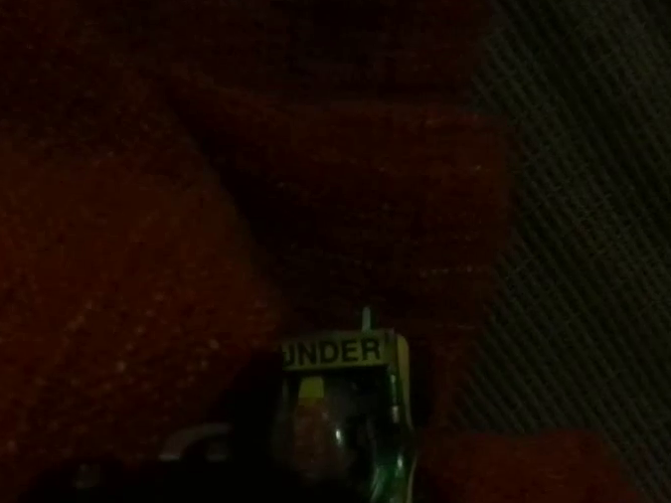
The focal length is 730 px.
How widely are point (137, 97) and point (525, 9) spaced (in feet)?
0.458

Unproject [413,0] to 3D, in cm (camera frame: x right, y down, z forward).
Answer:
(2.4, -7.7, 22.7)

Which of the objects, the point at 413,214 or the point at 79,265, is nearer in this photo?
the point at 79,265

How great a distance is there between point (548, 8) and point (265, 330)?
16.6 cm

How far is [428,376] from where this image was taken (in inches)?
9.17

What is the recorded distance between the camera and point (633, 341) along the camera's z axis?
0.281 metres

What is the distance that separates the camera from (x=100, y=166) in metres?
0.185

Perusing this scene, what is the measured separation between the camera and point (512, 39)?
26.1 cm

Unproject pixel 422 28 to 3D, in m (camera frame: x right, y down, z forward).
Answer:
(0.027, -0.070, 0.232)

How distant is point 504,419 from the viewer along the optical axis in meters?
0.277

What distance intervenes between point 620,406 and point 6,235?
0.234 m

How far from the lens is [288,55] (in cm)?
22.9

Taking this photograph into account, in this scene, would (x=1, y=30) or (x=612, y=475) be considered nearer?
(x=1, y=30)

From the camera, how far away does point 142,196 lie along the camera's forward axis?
0.178 m

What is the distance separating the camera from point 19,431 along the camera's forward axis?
12.8 cm

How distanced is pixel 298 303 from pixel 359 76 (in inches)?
2.95

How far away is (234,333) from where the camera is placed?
6.22 inches

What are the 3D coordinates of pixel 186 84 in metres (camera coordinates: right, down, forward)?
(-0.043, -0.048, 0.213)

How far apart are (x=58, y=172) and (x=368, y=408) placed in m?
0.104

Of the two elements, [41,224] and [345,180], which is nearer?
[41,224]
